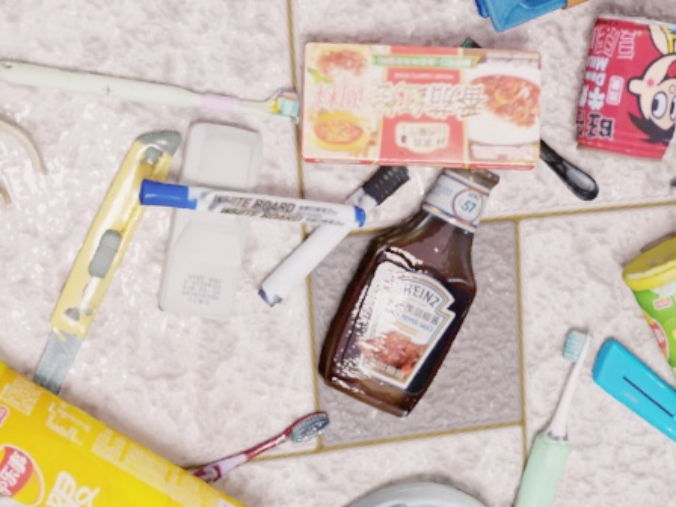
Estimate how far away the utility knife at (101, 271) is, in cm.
88.5
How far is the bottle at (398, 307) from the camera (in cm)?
92.7
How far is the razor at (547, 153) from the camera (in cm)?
93.8
